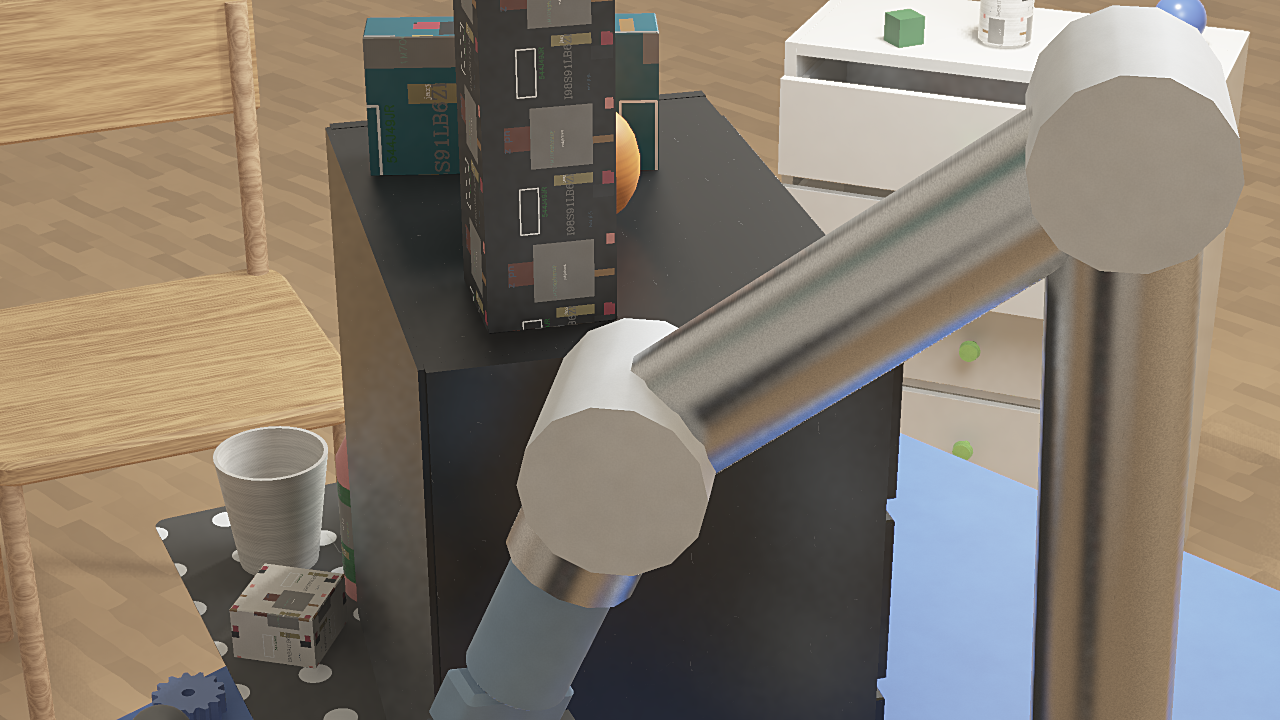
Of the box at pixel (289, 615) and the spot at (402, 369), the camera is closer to the spot at (402, 369).
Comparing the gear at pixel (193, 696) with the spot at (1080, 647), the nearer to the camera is the spot at (1080, 647).
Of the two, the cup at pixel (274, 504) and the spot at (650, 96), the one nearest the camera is the spot at (650, 96).
